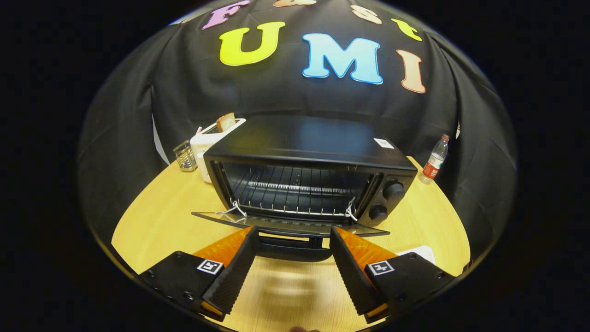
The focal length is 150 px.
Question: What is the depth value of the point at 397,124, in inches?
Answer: Approximately 22.9 in.

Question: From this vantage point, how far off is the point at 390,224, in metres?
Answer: Approximately 0.294 m.

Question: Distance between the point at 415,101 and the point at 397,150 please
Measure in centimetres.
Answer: Approximately 59.8 cm.

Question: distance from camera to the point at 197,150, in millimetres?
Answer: Approximately 336 mm.

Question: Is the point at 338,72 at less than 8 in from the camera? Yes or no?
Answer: No.

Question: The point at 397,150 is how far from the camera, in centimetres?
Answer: Approximately 22.7 cm.

